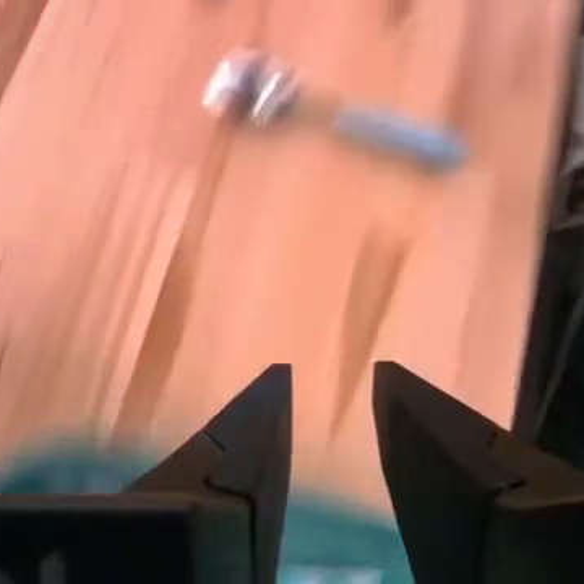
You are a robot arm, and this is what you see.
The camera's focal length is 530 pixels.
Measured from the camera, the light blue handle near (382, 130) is 301 millimeters away.
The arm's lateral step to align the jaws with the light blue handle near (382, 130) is 41 millimeters right.
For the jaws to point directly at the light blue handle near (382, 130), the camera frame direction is up.
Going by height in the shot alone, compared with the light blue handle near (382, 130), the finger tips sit lower.
